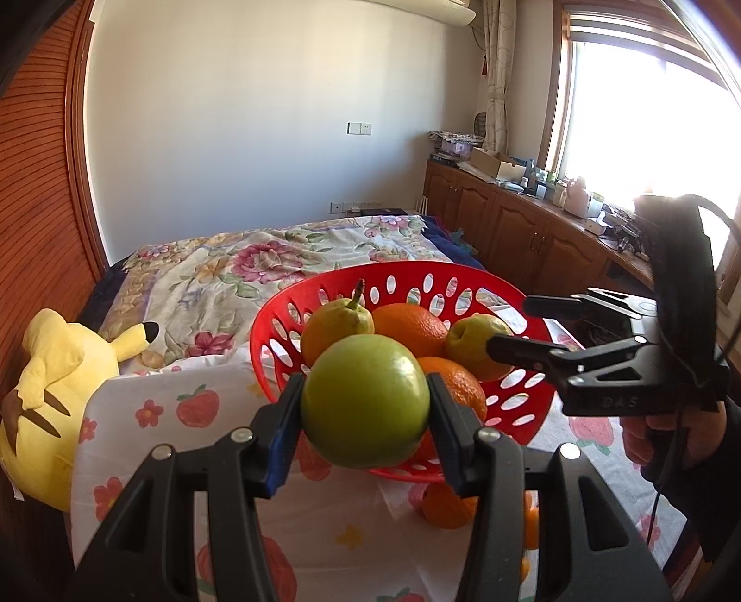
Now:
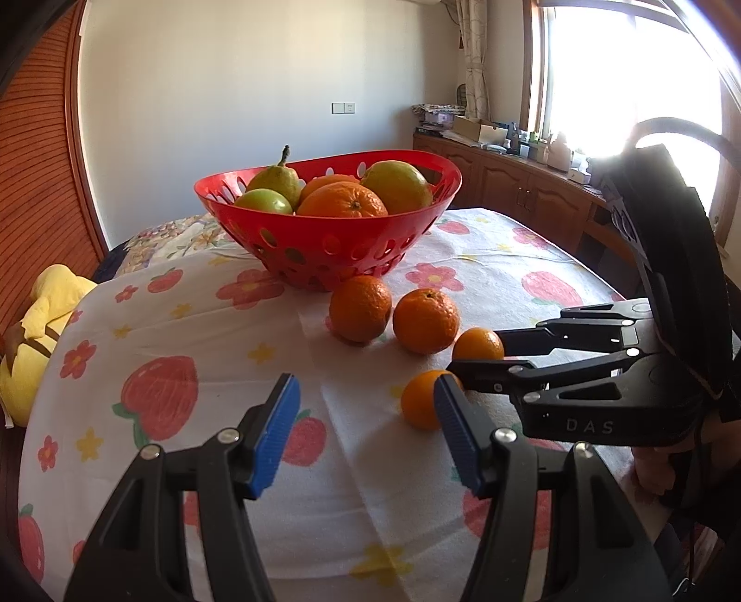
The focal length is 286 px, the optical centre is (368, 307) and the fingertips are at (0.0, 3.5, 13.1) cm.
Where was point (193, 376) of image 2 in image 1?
[284, 561]
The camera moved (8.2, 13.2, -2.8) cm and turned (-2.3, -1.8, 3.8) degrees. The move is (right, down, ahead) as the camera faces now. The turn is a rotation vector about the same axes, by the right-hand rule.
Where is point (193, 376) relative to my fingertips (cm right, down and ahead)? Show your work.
Match in image 1: (284, 561)
Lens distortion: too large to triangulate
Estimated depth: about 17.4 cm
Right of the camera: about -12.6 cm
Down from the camera: about 5.0 cm
Offset = (right, down, depth) - fingertips = (-12.6, 5.0, 17.4) - (0.0, 3.5, 13.1) = (-12.6, 1.5, 4.3) cm
Between the fingers? no
